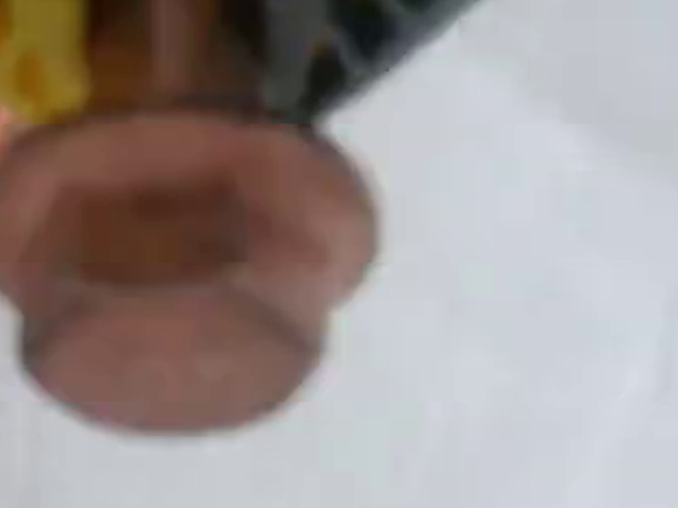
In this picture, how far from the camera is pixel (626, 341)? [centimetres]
It's 20.6 centimetres away.
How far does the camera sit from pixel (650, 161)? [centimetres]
About 20.4 centimetres from the camera.
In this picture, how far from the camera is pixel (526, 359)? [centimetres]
That's 20.5 centimetres.
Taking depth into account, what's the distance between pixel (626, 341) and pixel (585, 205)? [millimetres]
That's roughly 28 millimetres.
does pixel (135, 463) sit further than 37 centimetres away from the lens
No.
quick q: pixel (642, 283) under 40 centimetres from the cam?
Yes.
